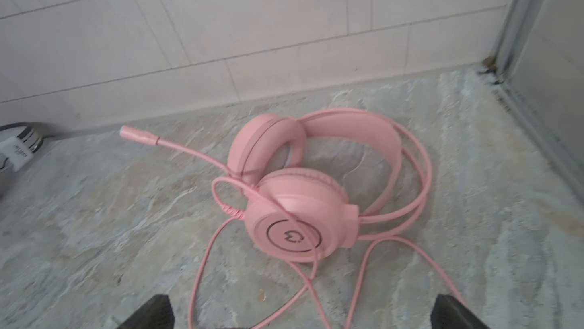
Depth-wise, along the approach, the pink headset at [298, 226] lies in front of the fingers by 0.12 metres.
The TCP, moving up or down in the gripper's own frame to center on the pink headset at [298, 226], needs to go 0.07 metres down.
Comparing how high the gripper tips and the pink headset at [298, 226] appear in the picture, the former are lower.
